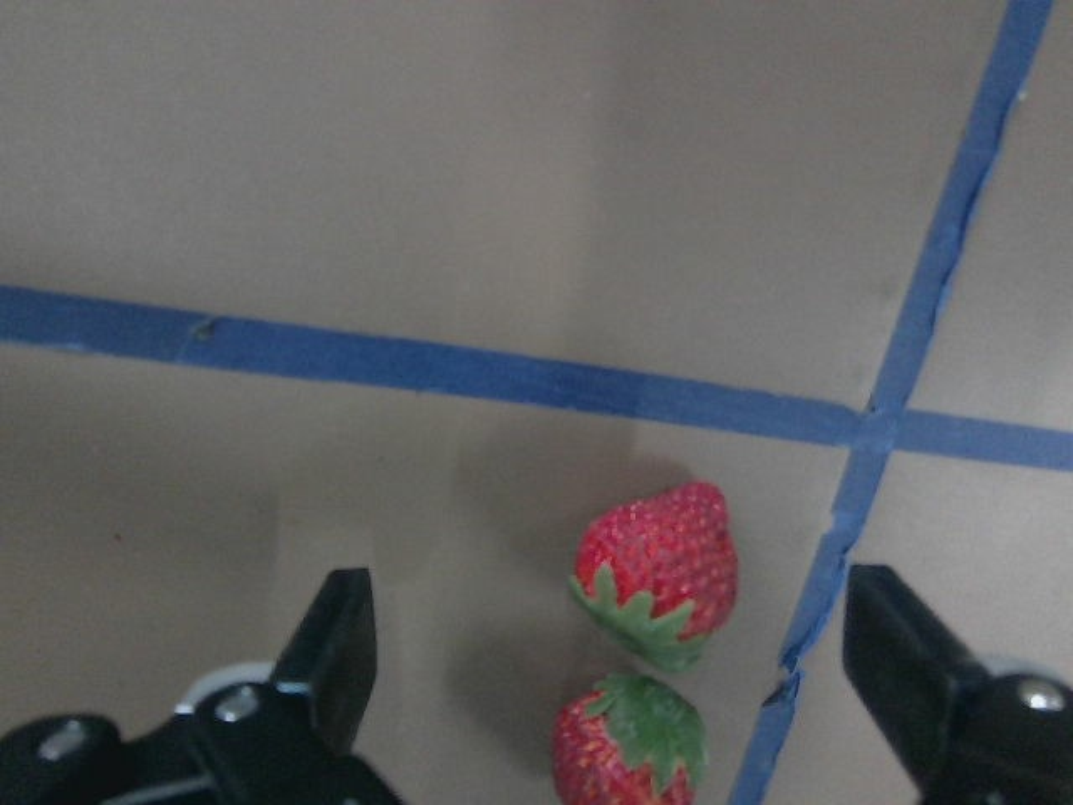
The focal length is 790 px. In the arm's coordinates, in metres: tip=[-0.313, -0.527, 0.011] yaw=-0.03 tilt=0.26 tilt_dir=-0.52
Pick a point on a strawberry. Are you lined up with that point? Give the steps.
Strawberry: at (654, 579)
Going straight down, the gripper lands at: (606, 590)
Error right in the image ≈ 0.005 m
Error up in the image ≈ 0.011 m
Image right, in the arm's axes = (cos(yaw), sin(yaw)) = (cos(-0.03), sin(-0.03)) = (1.000, -0.030)
Image up, in the arm's axes = (-sin(yaw), cos(yaw)) = (0.030, 1.000)
Move = error right * image right + error up * image up = 0.005 * (1.000, -0.030) + 0.011 * (0.030, 1.000) = (0.005, 0.011) m
New position = tip + move = (-0.313, -0.527) + (0.005, 0.011) = (-0.308, -0.516) m
Length of the move = sqrt(0.005^2 + 0.011^2) = 0.012 m
Lined up (within 0.02 m)? 0.012 < 0.02, so yes
